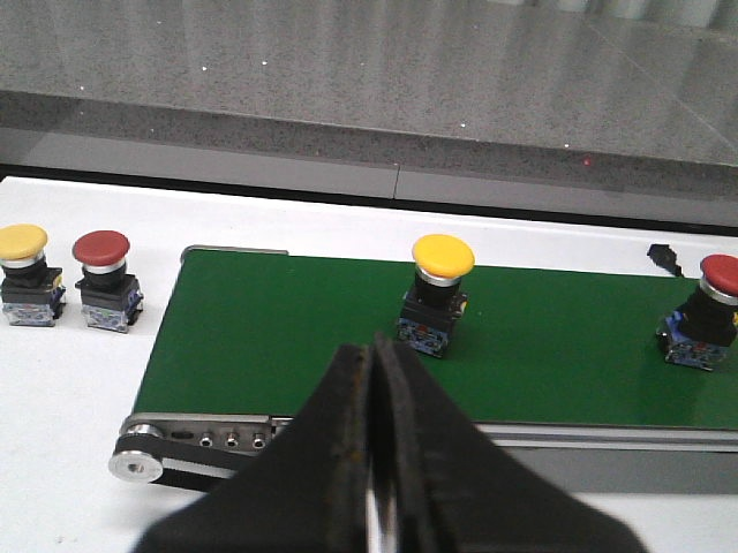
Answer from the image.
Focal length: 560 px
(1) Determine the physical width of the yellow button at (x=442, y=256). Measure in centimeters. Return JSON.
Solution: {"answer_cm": 3.7}
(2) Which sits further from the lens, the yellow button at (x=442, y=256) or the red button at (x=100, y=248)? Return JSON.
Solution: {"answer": "red button"}
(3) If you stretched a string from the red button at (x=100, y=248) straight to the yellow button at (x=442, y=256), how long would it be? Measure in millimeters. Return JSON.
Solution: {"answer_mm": 248}
